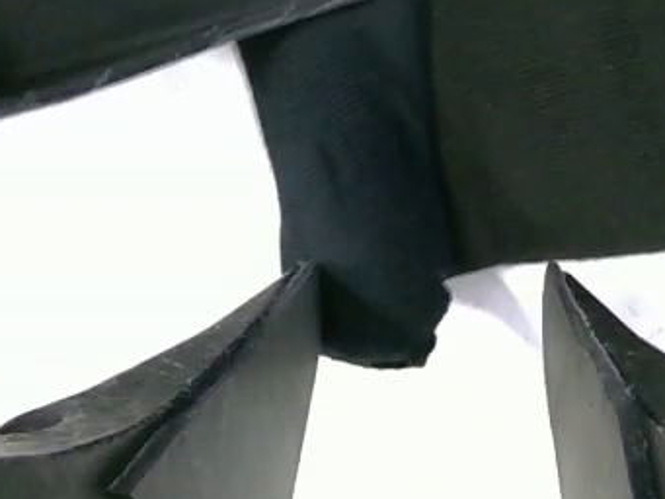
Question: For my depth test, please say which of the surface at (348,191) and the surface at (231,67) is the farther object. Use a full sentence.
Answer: Of the pair the surface at (348,191) and the surface at (231,67), the one farther out is the surface at (231,67).

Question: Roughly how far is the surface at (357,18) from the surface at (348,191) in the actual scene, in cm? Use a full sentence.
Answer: The distance from the surface at (357,18) to the surface at (348,191) is 3.6 centimeters.

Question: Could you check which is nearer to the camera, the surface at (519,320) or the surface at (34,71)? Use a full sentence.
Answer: Of the two, the surface at (519,320) and the surface at (34,71), the one nearest the camera is the surface at (34,71).

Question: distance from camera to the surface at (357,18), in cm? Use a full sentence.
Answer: Looking through the camera, the surface at (357,18) is about 15.6 centimeters away.

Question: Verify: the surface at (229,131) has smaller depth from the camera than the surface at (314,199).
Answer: no

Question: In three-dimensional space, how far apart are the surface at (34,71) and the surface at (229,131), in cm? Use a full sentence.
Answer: distance from the surface at (34,71) to the surface at (229,131) is roughly 7.5 centimeters

